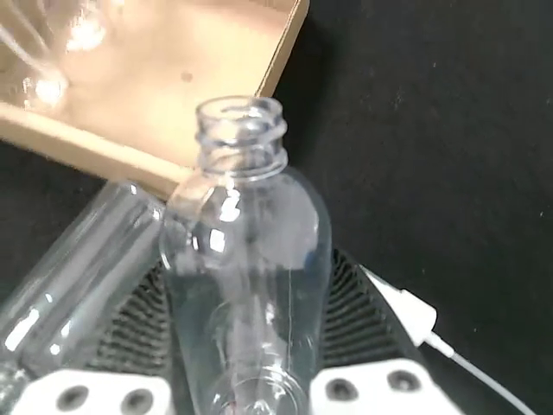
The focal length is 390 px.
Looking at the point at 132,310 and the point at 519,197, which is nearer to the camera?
the point at 132,310

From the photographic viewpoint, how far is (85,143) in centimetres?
16.8

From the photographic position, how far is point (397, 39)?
0.786 feet

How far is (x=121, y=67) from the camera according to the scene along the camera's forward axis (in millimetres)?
231

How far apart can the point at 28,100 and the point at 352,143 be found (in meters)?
0.187

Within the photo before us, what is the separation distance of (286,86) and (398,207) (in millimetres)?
94

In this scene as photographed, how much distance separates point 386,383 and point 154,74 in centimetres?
20.9

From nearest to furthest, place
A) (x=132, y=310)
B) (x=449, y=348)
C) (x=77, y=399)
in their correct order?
(x=77, y=399) < (x=132, y=310) < (x=449, y=348)

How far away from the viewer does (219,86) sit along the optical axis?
228 mm

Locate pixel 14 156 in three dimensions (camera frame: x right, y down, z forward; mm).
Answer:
(-140, -26, 215)

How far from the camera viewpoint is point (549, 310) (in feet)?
0.655

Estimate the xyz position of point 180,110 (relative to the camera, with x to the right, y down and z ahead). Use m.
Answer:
(-0.052, -0.053, 0.224)

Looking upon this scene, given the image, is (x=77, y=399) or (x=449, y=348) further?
(x=449, y=348)

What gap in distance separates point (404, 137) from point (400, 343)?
0.159 metres

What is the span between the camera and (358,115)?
226mm

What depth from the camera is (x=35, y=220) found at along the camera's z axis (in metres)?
0.206

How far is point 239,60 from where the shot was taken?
0.233 m

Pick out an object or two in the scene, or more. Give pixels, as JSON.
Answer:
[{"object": "uncapped bottle", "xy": [245, 251]}]
